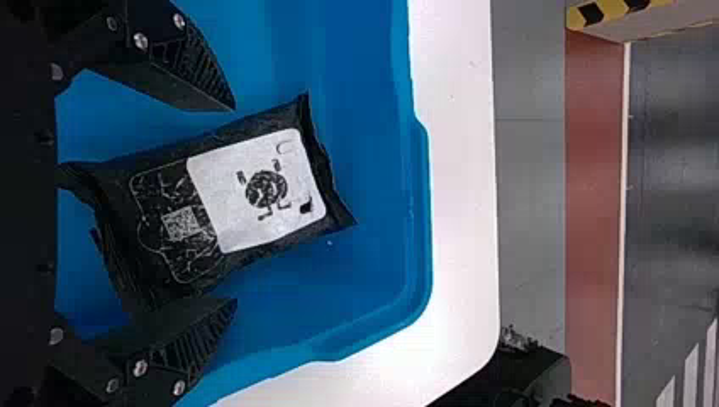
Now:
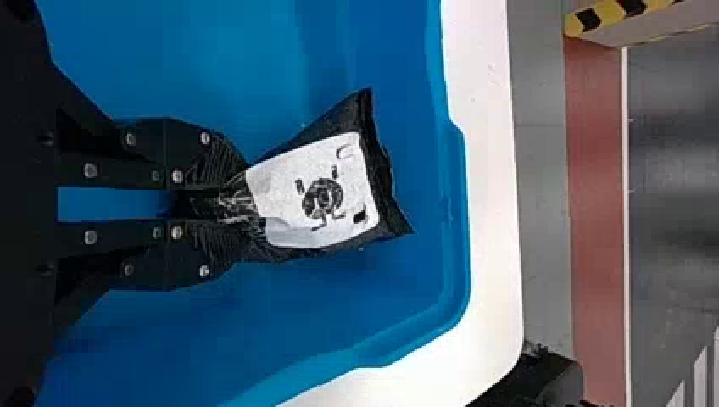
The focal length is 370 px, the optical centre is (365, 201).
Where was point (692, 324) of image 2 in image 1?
[685, 321]
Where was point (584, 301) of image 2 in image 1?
[577, 296]
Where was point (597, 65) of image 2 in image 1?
[599, 59]
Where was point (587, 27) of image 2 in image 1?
[589, 22]
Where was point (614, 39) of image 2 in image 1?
[617, 34]
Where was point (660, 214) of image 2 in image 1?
[657, 211]
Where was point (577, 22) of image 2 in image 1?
[579, 16]
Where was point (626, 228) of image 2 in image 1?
[622, 224]
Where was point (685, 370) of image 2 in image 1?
[677, 366]
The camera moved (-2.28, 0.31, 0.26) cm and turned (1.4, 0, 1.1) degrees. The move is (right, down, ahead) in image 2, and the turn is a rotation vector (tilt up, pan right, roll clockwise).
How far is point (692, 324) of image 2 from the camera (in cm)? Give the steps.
Match in image 1: (685, 321)
Lens distortion: small
Corrected for the turn = (685, 321) rotated by (-1.4, 0, -1.1) degrees = (690, 325)
Disparity in x = 690 - 692 = -2 px, too small to triangulate
Depth: about 398.8 cm
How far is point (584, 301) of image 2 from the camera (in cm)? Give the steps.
Match in image 1: (577, 296)
Lens distortion: small
Corrected for the turn = (577, 296) rotated by (-1.4, 0, -1.1) degrees = (580, 302)
Disparity in x = 580 - 584 = -4 px, too small to triangulate
Depth: about 234.6 cm
